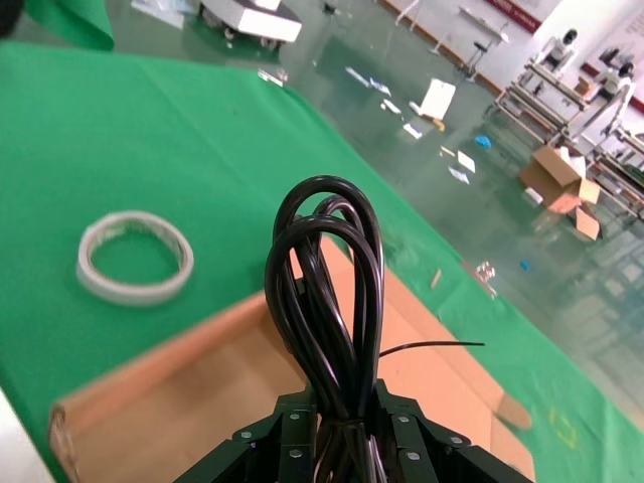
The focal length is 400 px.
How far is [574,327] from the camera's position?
263.5cm

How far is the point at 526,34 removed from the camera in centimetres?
614.0

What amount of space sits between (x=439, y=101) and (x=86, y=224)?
12.429 ft

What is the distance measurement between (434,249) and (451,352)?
0.20m

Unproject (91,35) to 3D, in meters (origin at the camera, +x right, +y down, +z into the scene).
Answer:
(-0.708, -0.633, 1.184)

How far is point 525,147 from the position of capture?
5.31 m

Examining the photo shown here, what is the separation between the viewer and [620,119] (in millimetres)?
5777

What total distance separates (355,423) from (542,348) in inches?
22.23

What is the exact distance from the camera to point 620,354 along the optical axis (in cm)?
276.6

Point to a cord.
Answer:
(327, 302)

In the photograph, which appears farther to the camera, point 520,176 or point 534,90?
point 534,90

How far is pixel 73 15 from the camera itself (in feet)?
3.84

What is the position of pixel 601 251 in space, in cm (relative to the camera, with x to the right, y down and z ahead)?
(284.9, 7.2, 401.2)

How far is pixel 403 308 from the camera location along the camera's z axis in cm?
48.0

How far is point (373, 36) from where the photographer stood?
5.23 metres

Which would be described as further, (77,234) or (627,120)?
(627,120)

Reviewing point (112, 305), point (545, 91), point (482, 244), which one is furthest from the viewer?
point (545, 91)

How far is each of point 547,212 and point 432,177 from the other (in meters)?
1.68
